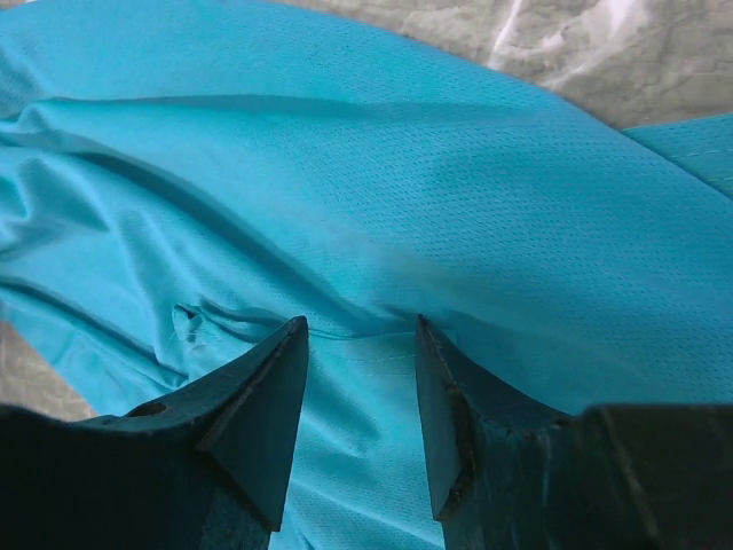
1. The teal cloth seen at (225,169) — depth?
approx. 171 millimetres
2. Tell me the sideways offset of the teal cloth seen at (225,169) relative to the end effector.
left: 52 millimetres
